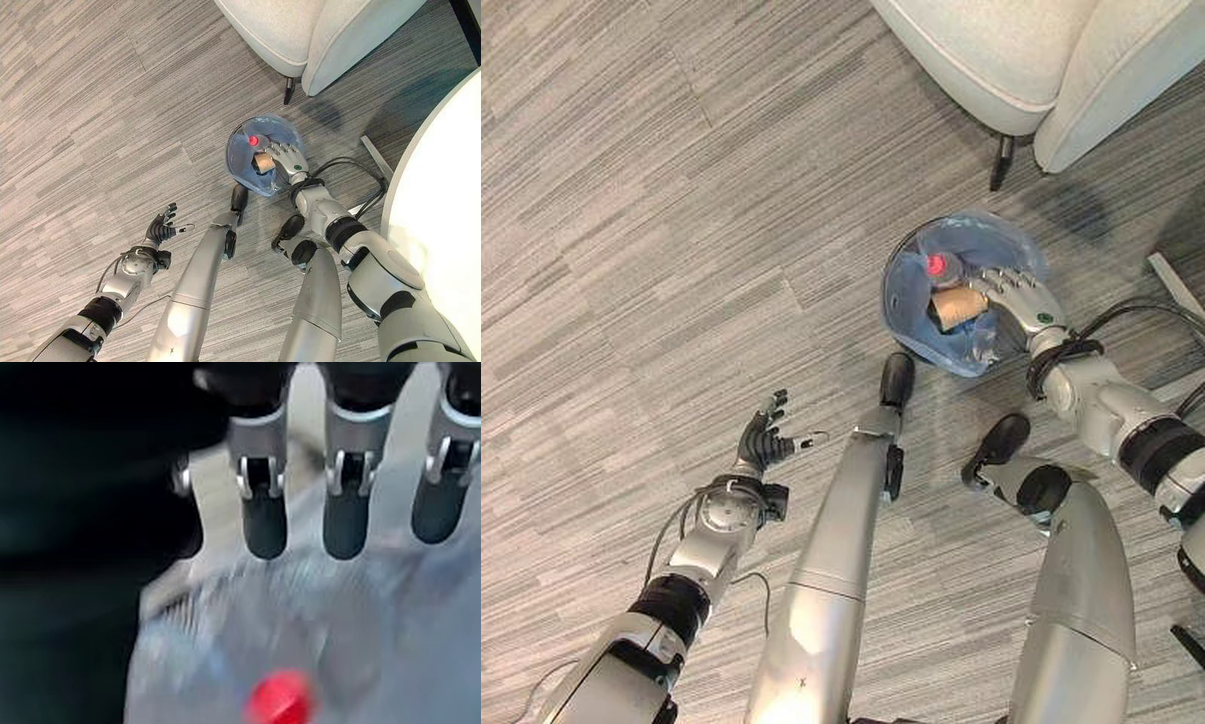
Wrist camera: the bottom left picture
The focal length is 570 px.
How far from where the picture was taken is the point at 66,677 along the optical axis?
111mm

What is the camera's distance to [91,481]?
9.5 cm

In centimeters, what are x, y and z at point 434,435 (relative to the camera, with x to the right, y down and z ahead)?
(5.1, -2.7, 15.8)

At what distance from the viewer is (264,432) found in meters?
0.186

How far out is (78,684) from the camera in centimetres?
11.4

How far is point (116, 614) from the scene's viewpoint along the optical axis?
112 mm

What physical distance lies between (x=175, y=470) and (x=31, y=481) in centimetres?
2.8

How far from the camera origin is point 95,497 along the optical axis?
0.098 m

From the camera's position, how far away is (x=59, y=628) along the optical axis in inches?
4.11

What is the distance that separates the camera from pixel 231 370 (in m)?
0.100

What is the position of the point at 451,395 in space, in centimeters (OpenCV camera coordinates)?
(5.0, -3.3, 14.5)

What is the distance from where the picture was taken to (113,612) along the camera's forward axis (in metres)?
0.110

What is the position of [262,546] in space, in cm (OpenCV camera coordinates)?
(0.8, 0.2, 20.5)
